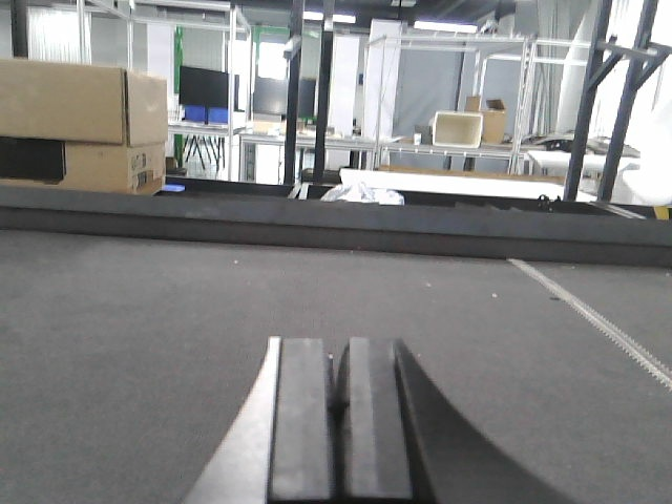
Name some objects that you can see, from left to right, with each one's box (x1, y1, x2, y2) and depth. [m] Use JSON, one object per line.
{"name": "brown cardboard box", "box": [0, 59, 167, 146], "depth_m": 0.885}
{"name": "brown cardboard box", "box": [0, 142, 165, 194], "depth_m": 0.926}

